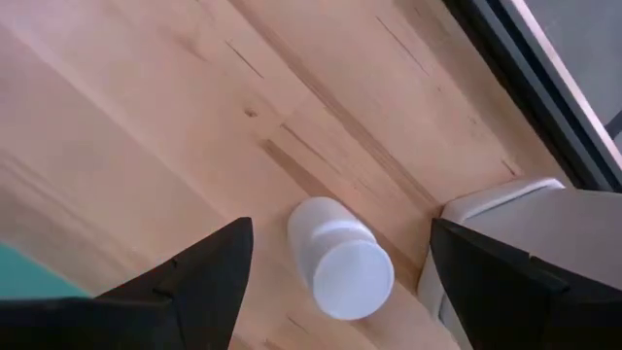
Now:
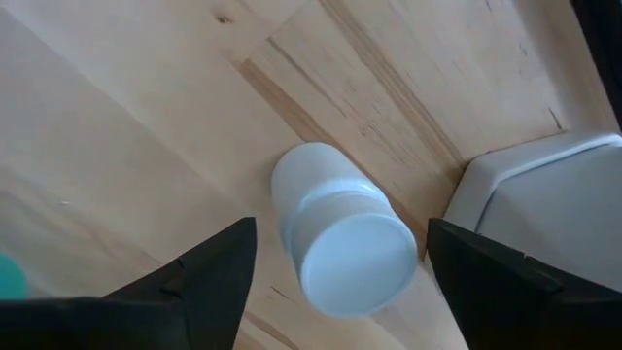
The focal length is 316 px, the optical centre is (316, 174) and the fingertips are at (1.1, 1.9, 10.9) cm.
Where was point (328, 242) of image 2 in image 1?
[331, 261]
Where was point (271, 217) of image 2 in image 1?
[288, 254]
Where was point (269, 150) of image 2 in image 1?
[284, 203]
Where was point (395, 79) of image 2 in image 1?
[376, 146]
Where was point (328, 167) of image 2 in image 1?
[329, 213]
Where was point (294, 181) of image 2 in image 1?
[304, 223]
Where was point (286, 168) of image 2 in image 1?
[298, 216]
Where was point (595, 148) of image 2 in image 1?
[539, 189]
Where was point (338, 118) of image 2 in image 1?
[336, 177]
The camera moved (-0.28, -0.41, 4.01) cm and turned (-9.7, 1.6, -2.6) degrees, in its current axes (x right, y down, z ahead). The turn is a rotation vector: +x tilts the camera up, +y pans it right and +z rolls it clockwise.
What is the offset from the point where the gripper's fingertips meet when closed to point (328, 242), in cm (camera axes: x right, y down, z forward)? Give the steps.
Same point in image 1: (331, 261)
Lens distortion: small
Without the rotation = (331, 261) rotated by (9.7, -1.6, 2.6) degrees = (319, 206)
Parallax in y = 206 - 242 = -36 px
Pixels from centre = 206 - 174 = 32 px
Depth = (focal length * move down - pixels from centre * move ahead) / parallax = (316 * (-0.41) - 32 * 4.01) / (-36) = (-129.56 - 128.32) / (-36) = -257.88 / (-36) = 7.2 cm
Right of the camera = (x - centre x) * depth / focal length = (328 - 316) * 7.2 / 316 = 0.3 cm
Down from the camera = (y - centre y) * depth / focal length = (242 - 174) * 7.2 / 316 = 1.5 cm
From the fingertips = (right, down, depth) - fingertips = (0.3, 1.5, 7.2) - (1.1, 1.9, 10.9) = (-0.8, -0.4, -3.7) cm
Is that point where the fingertips would close? maybe
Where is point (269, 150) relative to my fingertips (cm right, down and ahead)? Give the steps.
Same point in image 1: (284, 203)
Lens distortion: small
Without the rotation = (284, 203) rotated by (9.7, -1.6, 2.6) degrees = (275, 148)
Parallax in x = 275 - 269 = 6 px, too small to triangulate
Depth by eye ~ 12.8 cm
Right of the camera = (x - centre x) * depth / focal length = (269 - 316) * 12.8 / 316 = -1.9 cm
Down from the camera = (y - centre y) * depth / focal length = (150 - 174) * 12.8 / 316 = -1.0 cm
From the fingertips = (right, down, depth) - fingertips = (-1.9, -1.0, 12.8) - (1.1, 1.9, 10.9) = (-3.0, -2.9, 1.9) cm
Is that point where the fingertips would close? no
